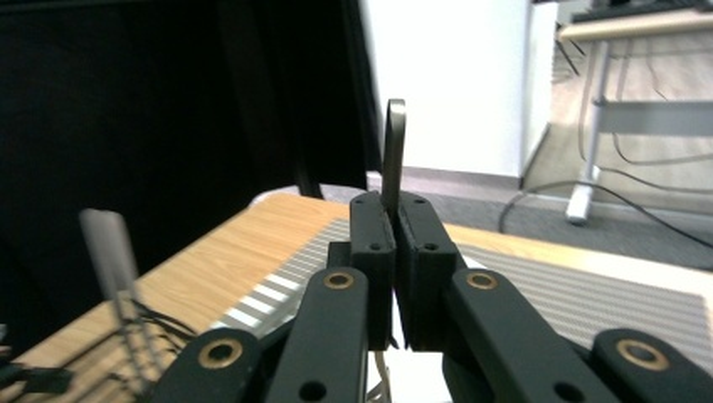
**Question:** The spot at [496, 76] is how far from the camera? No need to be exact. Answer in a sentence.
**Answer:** The depth of the spot at [496, 76] is 160 centimeters.

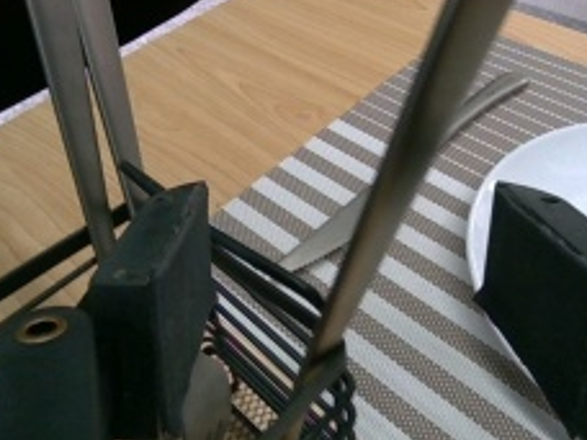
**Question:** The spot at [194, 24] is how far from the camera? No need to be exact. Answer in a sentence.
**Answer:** The depth of the spot at [194, 24] is 47 centimeters.

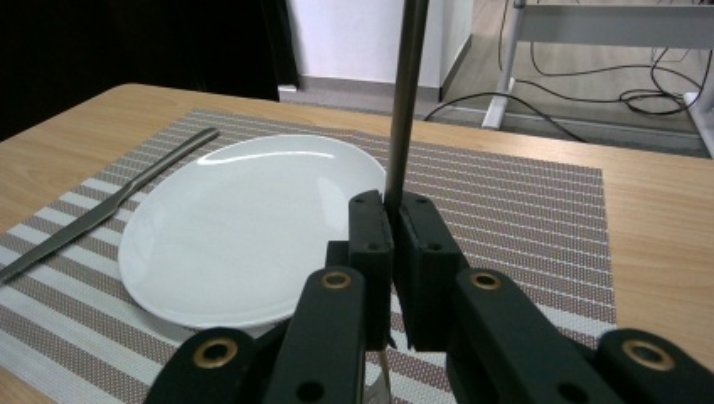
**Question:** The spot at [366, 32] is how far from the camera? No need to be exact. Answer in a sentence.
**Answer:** The depth of the spot at [366, 32] is 167 centimeters.

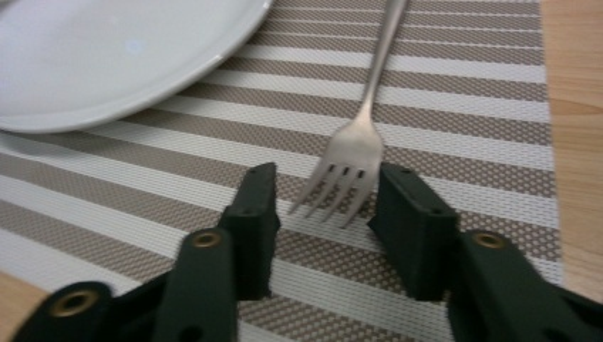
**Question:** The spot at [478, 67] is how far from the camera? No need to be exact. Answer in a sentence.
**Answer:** The depth of the spot at [478, 67] is 14 centimeters.

